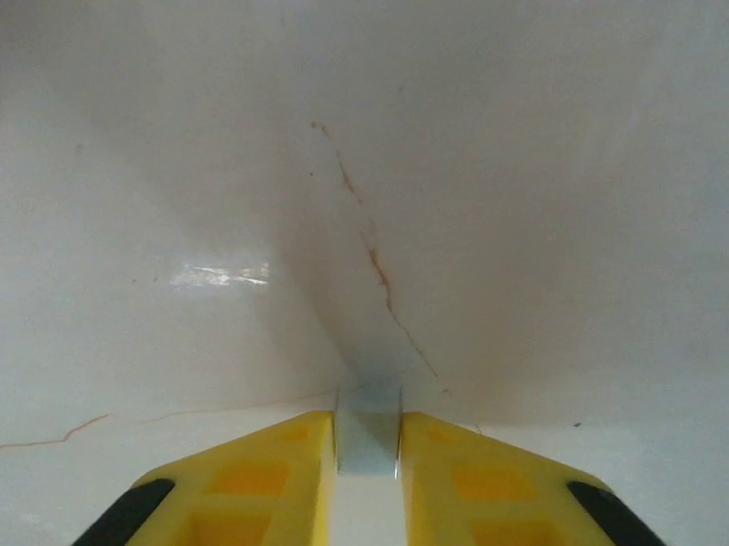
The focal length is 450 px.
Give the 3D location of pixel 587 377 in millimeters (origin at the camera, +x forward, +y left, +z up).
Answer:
(89, -45, -21)

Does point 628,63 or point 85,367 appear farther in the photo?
point 85,367

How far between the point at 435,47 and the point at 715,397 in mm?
87

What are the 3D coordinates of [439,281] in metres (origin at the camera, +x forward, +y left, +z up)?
(0.082, -0.014, -0.002)

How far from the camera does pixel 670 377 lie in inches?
3.45

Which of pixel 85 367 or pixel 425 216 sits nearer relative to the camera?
pixel 425 216

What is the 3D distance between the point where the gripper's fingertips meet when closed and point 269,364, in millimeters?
25

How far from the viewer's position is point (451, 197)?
0.245 feet

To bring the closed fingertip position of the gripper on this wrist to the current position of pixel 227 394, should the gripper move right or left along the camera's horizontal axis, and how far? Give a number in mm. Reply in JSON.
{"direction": "left", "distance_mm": 31}

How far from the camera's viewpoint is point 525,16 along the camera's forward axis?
0.062 metres

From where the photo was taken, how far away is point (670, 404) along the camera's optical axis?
9.1 cm

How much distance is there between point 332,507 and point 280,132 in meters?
0.093

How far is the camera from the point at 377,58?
0.066 meters

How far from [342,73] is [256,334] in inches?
2.06

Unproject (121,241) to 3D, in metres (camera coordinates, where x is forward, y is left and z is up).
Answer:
(0.084, 0.045, 0.006)

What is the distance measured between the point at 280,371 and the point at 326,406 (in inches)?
0.52

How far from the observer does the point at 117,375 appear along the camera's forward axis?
9.9 cm

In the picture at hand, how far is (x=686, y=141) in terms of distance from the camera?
0.068 m

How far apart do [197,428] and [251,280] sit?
0.044 m

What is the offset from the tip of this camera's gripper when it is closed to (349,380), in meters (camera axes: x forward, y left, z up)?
(0.000, 0.004, 0.011)

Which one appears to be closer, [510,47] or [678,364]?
[510,47]

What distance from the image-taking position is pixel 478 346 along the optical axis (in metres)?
0.088

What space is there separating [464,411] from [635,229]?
49 mm

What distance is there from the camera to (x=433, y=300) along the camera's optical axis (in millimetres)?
84

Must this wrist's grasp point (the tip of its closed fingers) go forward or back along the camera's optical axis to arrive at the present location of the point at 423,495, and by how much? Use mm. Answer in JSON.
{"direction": "back", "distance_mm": 31}
